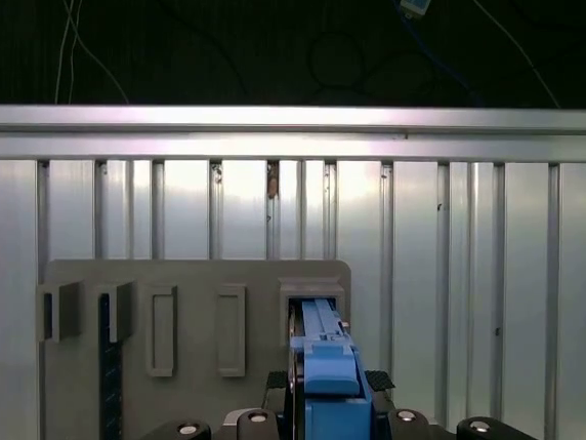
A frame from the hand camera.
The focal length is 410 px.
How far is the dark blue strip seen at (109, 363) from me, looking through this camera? 25.6 centimeters.
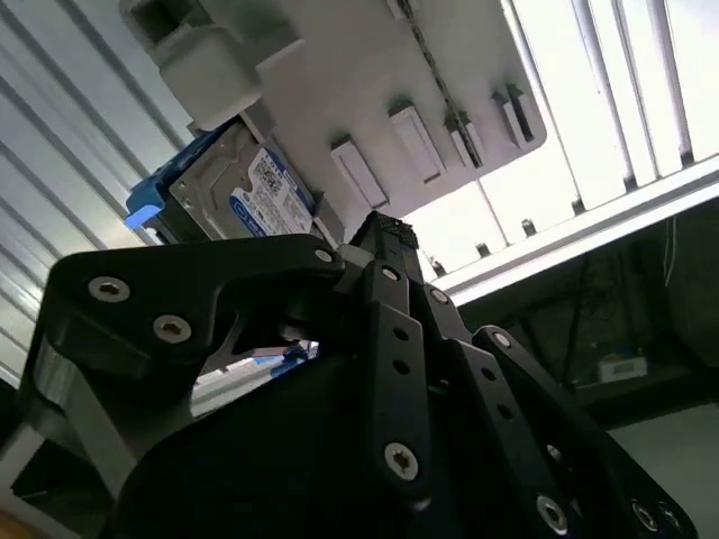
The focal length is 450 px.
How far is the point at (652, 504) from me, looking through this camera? 8.3 centimeters.
